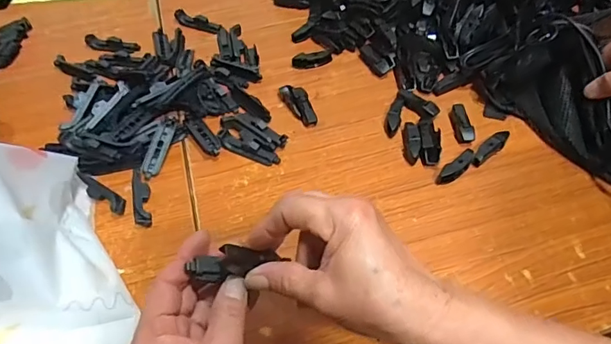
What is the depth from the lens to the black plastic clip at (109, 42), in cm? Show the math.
Edge pixels: (84, 41), (141, 47)
True span across the line of sight: about 7.8 cm
Apparent span = sqrt((141 - 84)^2 + (47 - 41)^2) = 57 px
Focal length: about 470 px
Distance from the camera = focal length * true span / apparent span = 470 * 7.8 / 57 = 64.3 cm
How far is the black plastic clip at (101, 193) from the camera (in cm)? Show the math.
Edge pixels: (77, 173), (125, 206)
True span across the line of sight: about 6.1 cm
Apparent span = sqrt((125 - 77)^2 + (206 - 173)^2) = 58 px
Distance from the camera = focal length * true span / apparent span = 470 * 6.1 / 58 = 49.4 cm
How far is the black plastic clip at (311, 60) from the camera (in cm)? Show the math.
Edge pixels: (291, 62), (332, 57)
True span across the line of sight: about 5.3 cm
Apparent span = sqrt((332 - 291)^2 + (62 - 57)^2) = 41 px
Distance from the camera = focal length * true span / apparent span = 470 * 5.3 / 41 = 60.8 cm
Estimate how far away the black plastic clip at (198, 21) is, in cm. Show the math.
Edge pixels: (174, 13), (221, 28)
True span across the line of sight: about 7.0 cm
Apparent span = sqrt((221 - 174)^2 + (28 - 13)^2) = 49 px
Distance from the camera = focal length * true span / apparent span = 470 * 7.0 / 49 = 67.1 cm
